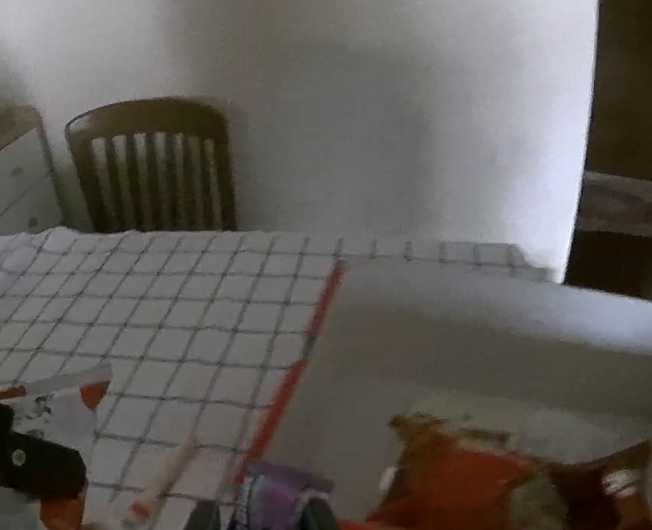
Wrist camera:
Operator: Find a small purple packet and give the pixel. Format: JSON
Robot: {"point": [272, 502]}
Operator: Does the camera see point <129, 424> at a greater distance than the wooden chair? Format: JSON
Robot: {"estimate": false}
